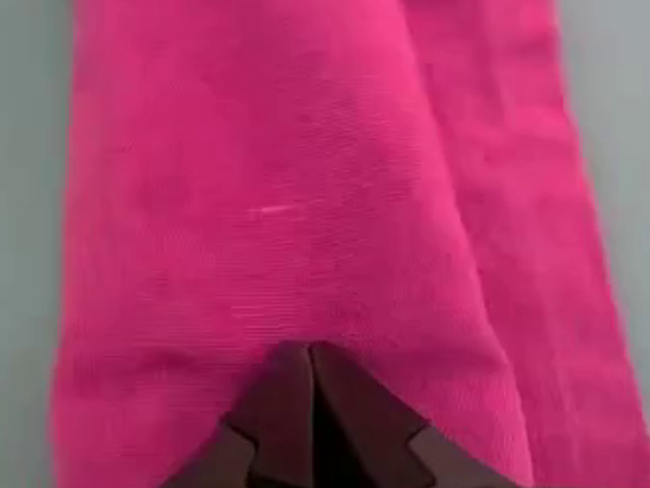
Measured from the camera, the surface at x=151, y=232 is 0.11 meters away.
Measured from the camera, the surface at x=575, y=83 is 0.15 meters away.
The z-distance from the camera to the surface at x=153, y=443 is 0.11 meters.
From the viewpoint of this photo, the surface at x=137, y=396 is 0.11 meters away.
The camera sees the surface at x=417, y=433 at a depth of 0.07 meters.
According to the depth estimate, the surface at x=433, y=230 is 0.12 meters from the camera.
